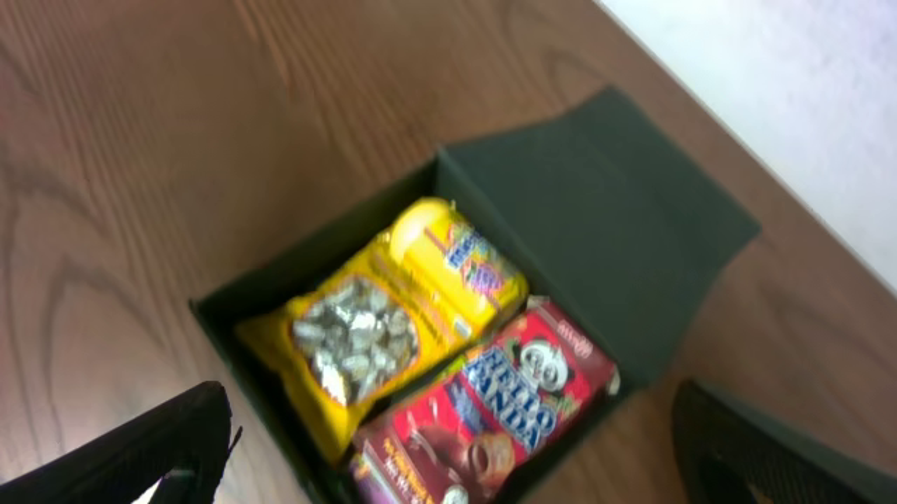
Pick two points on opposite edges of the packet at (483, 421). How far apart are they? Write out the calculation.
Real size ≈ 5.6 cm
Edge pixels: (450, 375), (515, 466)
Size in the image = √((515 − 450)² + (466 − 375)²) = 112 px
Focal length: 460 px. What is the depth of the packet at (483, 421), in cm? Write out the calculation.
Distance from the camera = focal length × real size / size in the image = 460 × 5.6 / 112 = 23.0 cm
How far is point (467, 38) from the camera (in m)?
0.463
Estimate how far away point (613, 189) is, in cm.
40.3
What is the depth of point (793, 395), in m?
0.361
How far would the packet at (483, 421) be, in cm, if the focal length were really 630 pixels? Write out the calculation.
Distance from the camera = focal length × real size / size in the image = 630 × 5.6 / 112 = 31.5 cm
